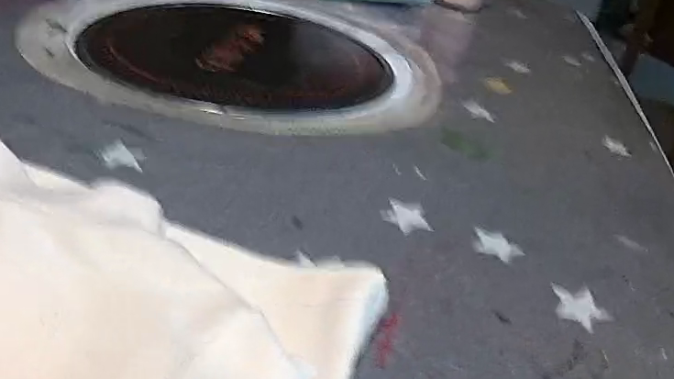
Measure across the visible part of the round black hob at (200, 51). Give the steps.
Physical span ≈ 23.6 cm
Opposite edges: (79, 34), (393, 79)
Apparent span = √((393 − 79)² + (79 − 34)²) = 317 px
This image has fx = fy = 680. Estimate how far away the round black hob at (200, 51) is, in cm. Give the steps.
Distance = focal length × physical span ÷ apparent span = 680 × 23.6 ÷ 317 = 50.6 cm
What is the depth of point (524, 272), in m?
0.302
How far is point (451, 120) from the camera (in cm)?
43.2
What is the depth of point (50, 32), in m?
0.470
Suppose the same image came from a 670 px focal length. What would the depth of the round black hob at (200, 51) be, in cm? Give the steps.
Distance = focal length × physical span ÷ apparent span = 670 × 23.6 ÷ 317 = 49.9 cm
